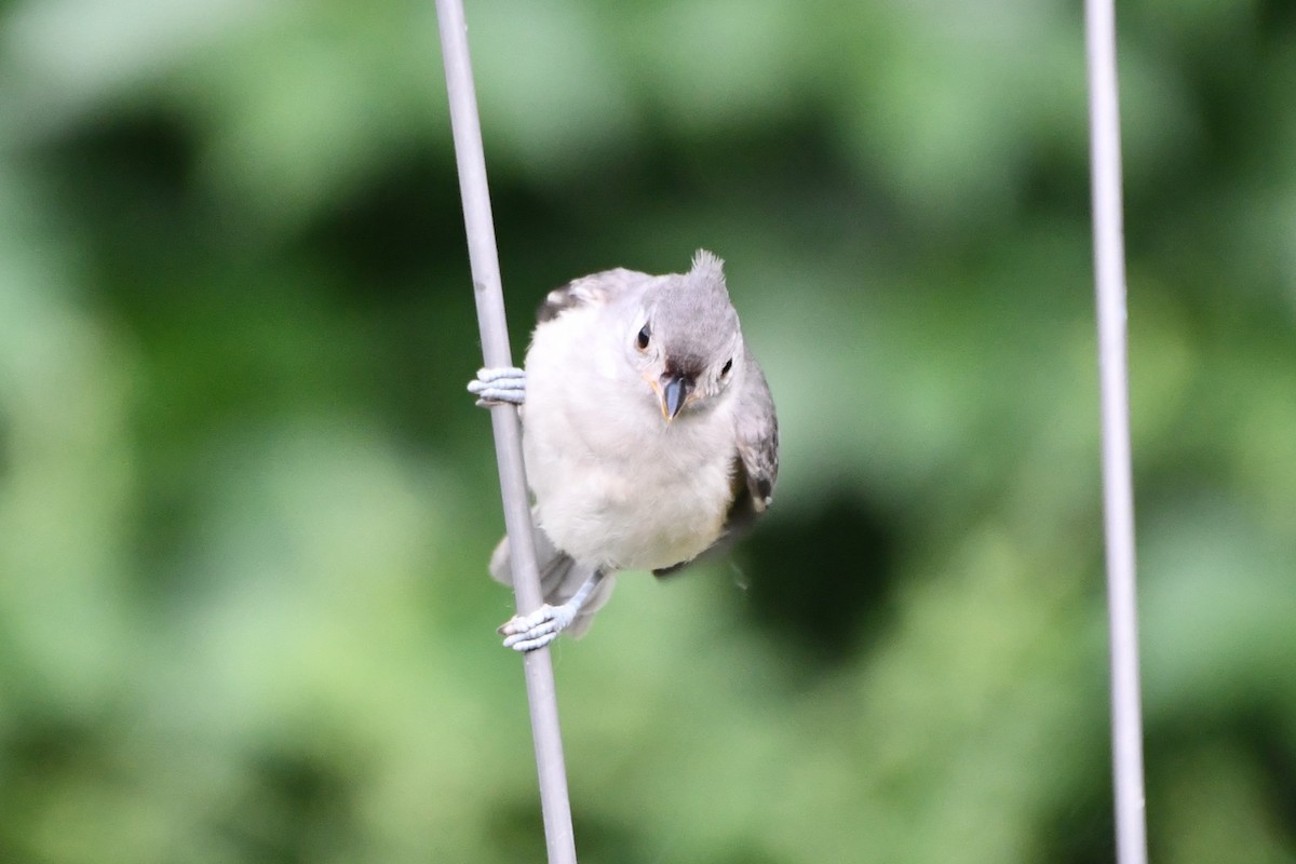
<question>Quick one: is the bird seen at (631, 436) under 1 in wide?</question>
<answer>no</answer>
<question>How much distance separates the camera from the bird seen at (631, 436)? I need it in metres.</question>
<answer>about 0.43 m</answer>
